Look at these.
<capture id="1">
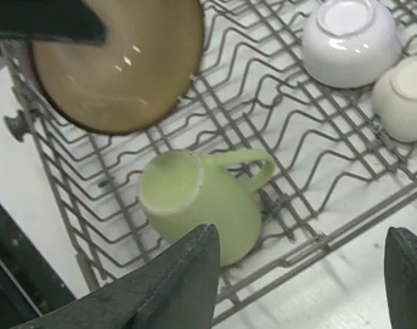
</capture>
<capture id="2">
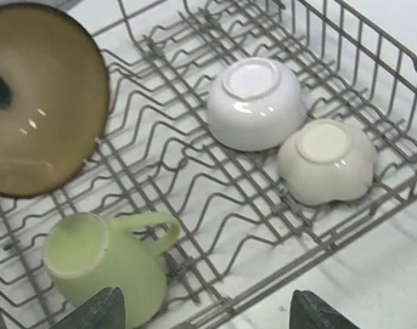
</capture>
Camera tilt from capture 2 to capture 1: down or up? Down.
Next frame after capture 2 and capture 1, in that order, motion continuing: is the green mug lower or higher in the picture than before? Higher.
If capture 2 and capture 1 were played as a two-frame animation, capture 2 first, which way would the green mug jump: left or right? Right.
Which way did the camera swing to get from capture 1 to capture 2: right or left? Right.
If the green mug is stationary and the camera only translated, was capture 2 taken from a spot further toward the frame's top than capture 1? Yes.
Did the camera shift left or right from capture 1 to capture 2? Right.
